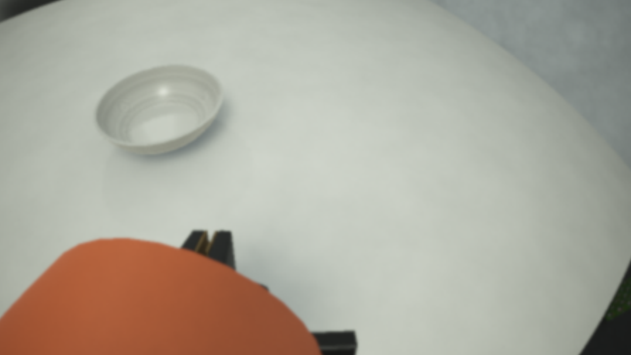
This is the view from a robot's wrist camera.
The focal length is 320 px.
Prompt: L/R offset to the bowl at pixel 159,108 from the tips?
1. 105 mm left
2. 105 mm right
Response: 1

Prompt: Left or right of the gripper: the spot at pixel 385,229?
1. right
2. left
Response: 1

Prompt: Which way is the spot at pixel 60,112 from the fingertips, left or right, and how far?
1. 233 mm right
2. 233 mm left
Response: 2

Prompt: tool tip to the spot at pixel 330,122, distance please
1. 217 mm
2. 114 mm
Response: 1

